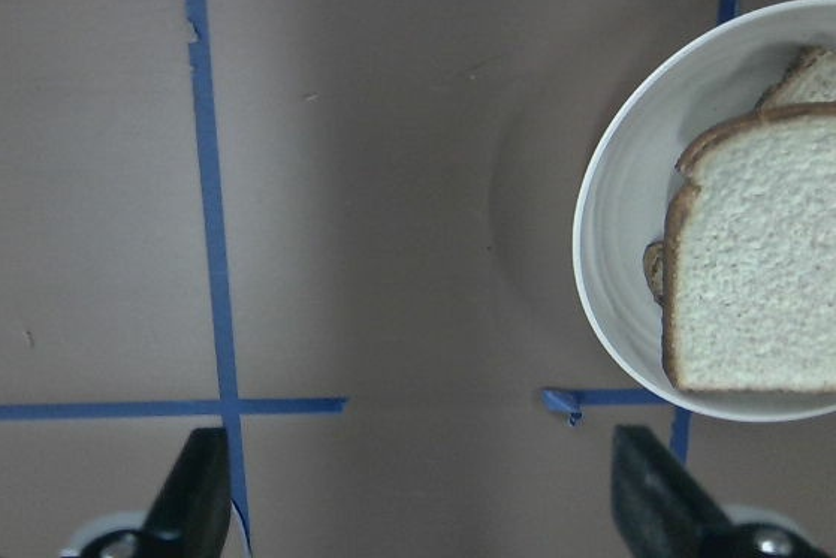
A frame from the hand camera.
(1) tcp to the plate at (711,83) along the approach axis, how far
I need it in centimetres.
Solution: 17.1 cm
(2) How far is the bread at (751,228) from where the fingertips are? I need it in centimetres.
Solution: 21.4 cm
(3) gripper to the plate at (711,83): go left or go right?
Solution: right
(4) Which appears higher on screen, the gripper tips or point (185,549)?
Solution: the gripper tips
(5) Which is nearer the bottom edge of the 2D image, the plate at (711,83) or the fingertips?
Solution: the fingertips
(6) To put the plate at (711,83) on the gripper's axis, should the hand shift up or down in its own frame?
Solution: up
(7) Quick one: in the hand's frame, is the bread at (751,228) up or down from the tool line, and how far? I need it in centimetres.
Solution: 3.0 cm up
